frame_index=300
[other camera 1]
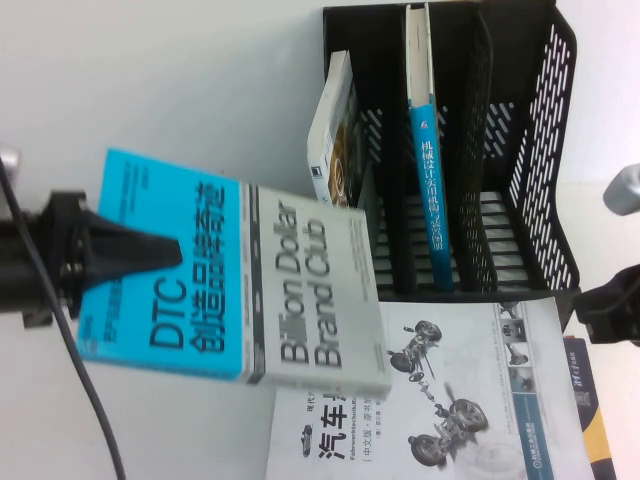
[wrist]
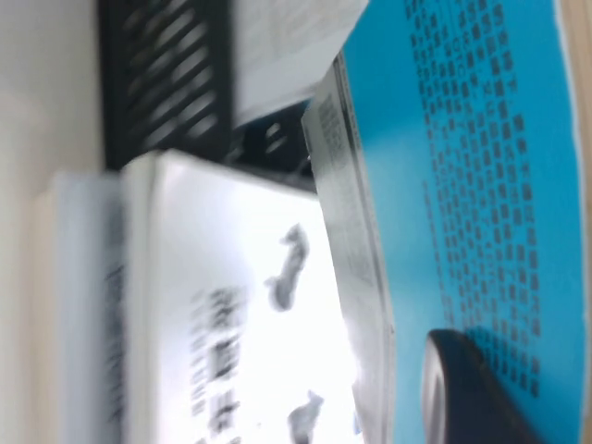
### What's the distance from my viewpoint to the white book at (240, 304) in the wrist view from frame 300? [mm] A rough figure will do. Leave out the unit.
342

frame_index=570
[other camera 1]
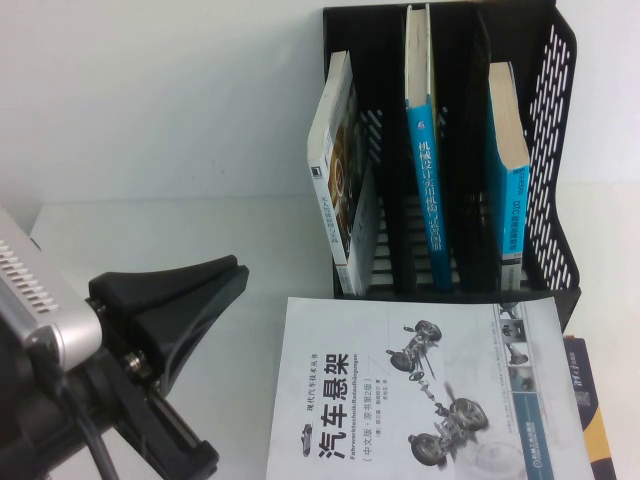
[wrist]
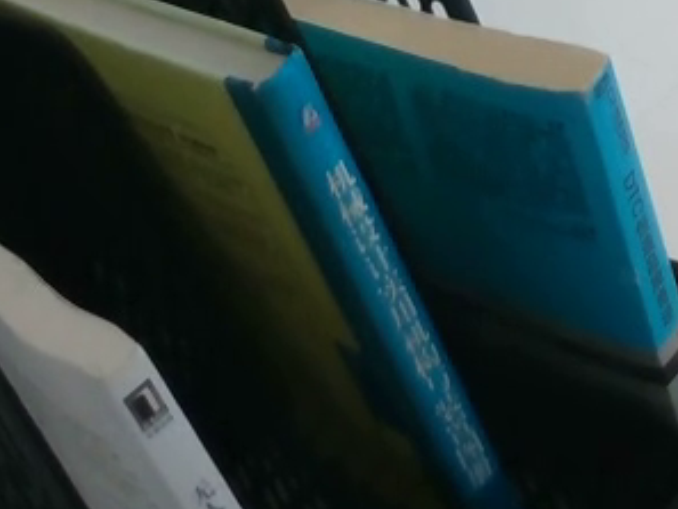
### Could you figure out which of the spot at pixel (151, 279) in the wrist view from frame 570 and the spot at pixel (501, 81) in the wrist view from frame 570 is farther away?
spot at pixel (151, 279) in the wrist view from frame 570

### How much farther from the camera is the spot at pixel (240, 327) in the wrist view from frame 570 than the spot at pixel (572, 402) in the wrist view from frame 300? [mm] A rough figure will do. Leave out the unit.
466

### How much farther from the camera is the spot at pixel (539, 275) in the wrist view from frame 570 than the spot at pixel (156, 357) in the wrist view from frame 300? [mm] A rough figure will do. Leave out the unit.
189

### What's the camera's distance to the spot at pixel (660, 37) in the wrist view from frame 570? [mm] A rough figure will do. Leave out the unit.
858

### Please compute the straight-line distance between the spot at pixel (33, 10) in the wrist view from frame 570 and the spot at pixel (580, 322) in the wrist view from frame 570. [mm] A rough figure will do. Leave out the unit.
225

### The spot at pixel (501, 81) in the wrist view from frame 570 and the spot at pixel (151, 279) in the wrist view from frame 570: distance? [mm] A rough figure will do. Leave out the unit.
177

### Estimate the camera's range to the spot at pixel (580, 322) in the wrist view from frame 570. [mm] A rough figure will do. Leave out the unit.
483

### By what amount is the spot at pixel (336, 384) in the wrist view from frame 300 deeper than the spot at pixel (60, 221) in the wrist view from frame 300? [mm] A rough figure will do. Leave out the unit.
131

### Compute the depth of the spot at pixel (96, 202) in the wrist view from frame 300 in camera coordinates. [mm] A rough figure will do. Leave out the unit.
308

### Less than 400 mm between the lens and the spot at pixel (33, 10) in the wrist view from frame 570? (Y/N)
N.

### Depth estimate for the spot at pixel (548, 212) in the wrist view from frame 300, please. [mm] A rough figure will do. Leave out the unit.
76

